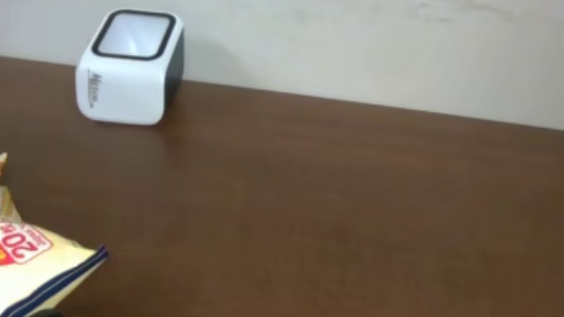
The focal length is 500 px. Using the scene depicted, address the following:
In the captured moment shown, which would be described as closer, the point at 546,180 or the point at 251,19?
the point at 546,180

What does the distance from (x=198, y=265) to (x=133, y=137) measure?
203 millimetres

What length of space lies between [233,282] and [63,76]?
0.42 metres

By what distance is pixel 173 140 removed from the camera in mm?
510

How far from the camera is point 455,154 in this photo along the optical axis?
0.53 m

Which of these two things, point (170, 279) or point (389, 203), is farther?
point (389, 203)

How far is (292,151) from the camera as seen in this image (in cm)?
50.7

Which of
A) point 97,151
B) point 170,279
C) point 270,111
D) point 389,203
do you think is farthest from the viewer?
point 270,111

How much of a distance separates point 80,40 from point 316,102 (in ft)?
1.02

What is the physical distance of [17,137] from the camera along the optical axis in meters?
0.50

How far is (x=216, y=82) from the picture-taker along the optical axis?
0.65 m

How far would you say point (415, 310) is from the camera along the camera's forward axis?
1.083ft

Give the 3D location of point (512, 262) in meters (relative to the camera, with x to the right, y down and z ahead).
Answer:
(0.179, 0.081, 0.378)

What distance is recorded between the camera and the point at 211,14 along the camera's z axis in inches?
23.96

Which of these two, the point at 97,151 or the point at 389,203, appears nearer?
the point at 389,203

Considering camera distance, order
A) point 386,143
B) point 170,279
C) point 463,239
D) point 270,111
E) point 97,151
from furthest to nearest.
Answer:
1. point 270,111
2. point 386,143
3. point 97,151
4. point 463,239
5. point 170,279

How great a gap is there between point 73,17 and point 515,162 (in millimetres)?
555

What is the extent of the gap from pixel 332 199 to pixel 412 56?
24.9 centimetres

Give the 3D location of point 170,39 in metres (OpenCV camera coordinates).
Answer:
(-0.119, -0.128, 0.543)

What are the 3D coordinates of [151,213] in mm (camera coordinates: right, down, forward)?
(-103, 43, 405)

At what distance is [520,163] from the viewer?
1.712 ft

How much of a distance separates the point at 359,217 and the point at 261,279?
4.34 inches

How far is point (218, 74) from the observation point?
25.46 inches
